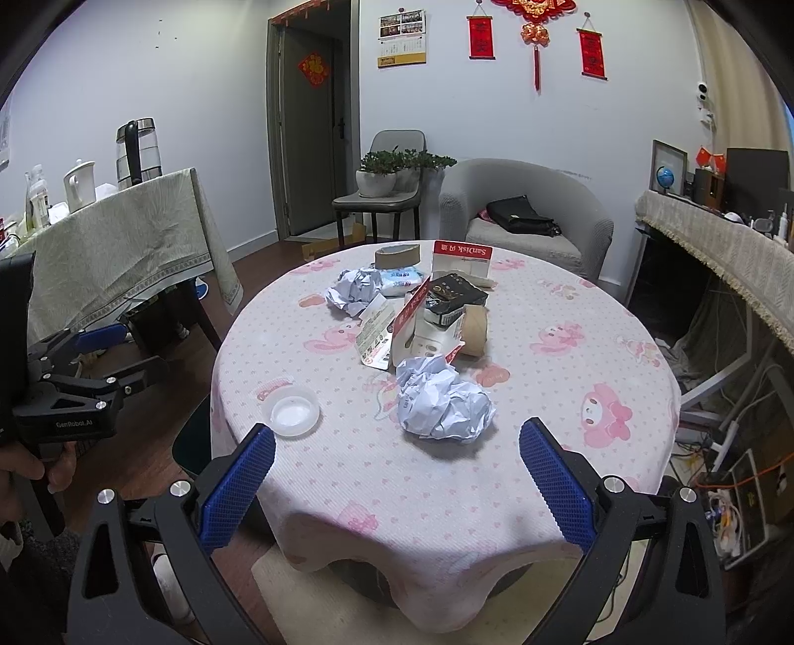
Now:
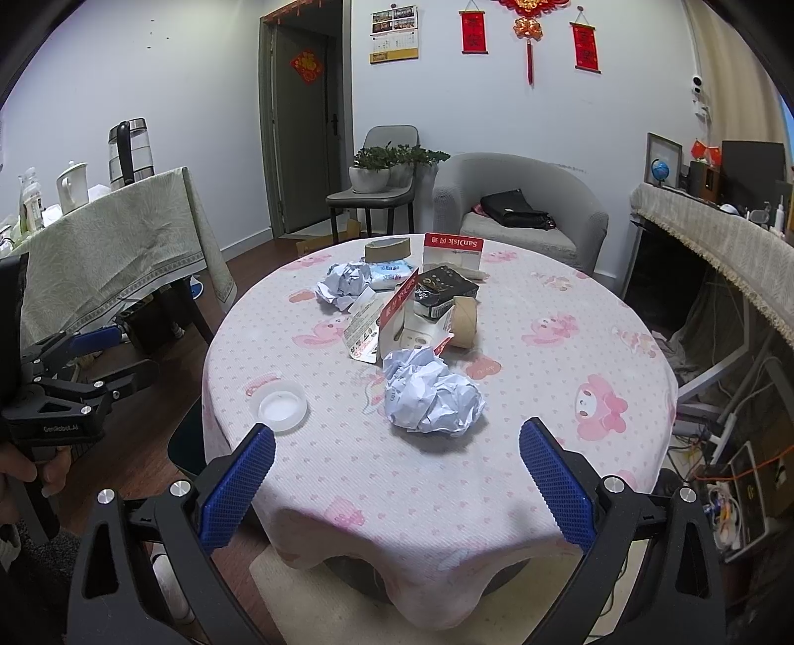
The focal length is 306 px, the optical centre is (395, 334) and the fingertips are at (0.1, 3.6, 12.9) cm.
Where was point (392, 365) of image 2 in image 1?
[405, 372]
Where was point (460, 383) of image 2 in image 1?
[472, 391]
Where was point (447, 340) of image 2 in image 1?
[458, 348]
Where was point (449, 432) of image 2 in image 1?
[461, 439]
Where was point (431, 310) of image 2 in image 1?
[441, 318]
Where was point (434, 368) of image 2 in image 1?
[447, 376]
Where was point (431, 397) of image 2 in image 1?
[445, 404]
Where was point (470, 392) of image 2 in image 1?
[481, 400]
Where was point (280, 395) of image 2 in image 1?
[292, 400]
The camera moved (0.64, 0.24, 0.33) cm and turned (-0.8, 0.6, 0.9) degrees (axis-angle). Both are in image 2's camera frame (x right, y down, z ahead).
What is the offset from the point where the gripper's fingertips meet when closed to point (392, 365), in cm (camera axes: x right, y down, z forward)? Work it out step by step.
In image 1: (405, 372)
Lens distortion: small
Without the rotation = (405, 372) rotated by (0.8, -0.6, -0.9) degrees = (402, 368)
Disparity in x = 402 - 392 = 10 px
Pixels from centre = 402 - 395 = 7 px
Depth = (focal length × move right - pixels from centre × move ahead) / disparity = (306 × 0.64 - 7 × 0.33) / 10 = (195.84 - 2.31) / 10 = 193.53 / 10 = 19.4 cm
Right of the camera = (x - centre x) × depth / focal length = (392 - 395) × 19.4 / 306 = -0.2 cm
Down from the camera = (y - centre y) × depth / focal length = (365 - 334) × 19.4 / 306 = 2.0 cm
Offset = (right, down, depth) - fingertips = (-0.2, 2.0, 19.4) - (0.1, 3.6, 12.9) = (-0.3, -1.6, 6.5) cm
If I closed now, would that point be between the fingertips? no
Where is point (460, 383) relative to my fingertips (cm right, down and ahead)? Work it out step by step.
In image 1: (472, 391)
Lens distortion: small
Without the rotation = (472, 391) rotated by (0.8, -0.6, -0.9) degrees = (469, 385)
Disparity in x = 469 - 460 = 9 px, too small to triangulate
Depth by eye ≈ 17.3 cm
Right of the camera ≈ 3.8 cm
Down from the camera ≈ 2.9 cm
Offset = (right, down, depth) - fingertips = (3.8, 2.9, 17.3) - (0.1, 3.6, 12.9) = (3.7, -0.7, 4.4) cm
If I closed now, would that point be between the fingertips? no
